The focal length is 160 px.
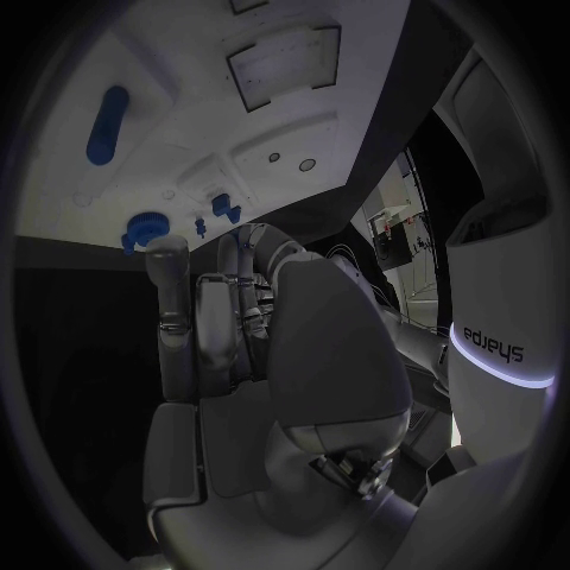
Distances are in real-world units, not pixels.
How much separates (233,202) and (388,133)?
0.244 meters

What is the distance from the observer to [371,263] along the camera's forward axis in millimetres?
1453

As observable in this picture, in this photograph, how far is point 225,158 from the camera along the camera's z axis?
0.144 metres

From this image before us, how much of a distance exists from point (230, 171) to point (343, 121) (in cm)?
13.7

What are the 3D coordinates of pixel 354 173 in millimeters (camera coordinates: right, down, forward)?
(138, -166, 253)

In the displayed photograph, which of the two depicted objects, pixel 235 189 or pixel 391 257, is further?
pixel 391 257

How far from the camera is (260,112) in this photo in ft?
0.352

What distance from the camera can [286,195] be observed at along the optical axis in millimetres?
262

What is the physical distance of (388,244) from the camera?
161.0 centimetres

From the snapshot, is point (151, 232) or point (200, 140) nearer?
point (200, 140)

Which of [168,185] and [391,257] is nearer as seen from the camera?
[168,185]

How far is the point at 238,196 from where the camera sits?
0.215 meters

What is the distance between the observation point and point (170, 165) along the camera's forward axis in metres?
0.119

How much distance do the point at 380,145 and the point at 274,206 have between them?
0.671ft

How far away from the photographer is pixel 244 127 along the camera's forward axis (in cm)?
11.8

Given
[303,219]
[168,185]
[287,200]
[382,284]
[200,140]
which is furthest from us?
[382,284]

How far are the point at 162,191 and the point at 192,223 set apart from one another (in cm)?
9.6

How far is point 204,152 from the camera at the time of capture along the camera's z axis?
126mm

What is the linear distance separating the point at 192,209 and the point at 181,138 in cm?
10.9

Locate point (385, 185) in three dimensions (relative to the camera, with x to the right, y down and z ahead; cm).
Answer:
(117.0, -88.8, 143.0)

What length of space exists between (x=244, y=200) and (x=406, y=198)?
202.3 centimetres

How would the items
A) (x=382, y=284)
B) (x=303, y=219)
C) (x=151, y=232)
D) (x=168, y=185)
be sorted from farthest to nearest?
(x=382, y=284) → (x=303, y=219) → (x=151, y=232) → (x=168, y=185)

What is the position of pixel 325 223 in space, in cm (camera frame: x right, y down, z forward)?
(15.8, -17.0, 52.9)
